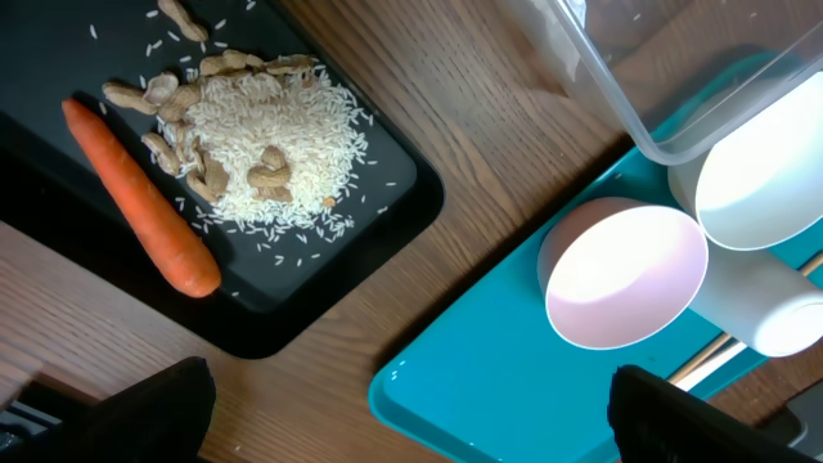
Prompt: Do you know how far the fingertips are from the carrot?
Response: 23 cm

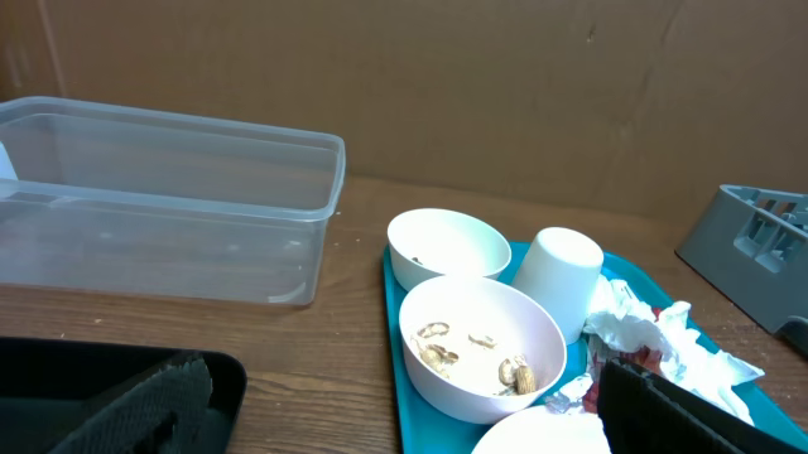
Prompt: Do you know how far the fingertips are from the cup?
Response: 27 cm

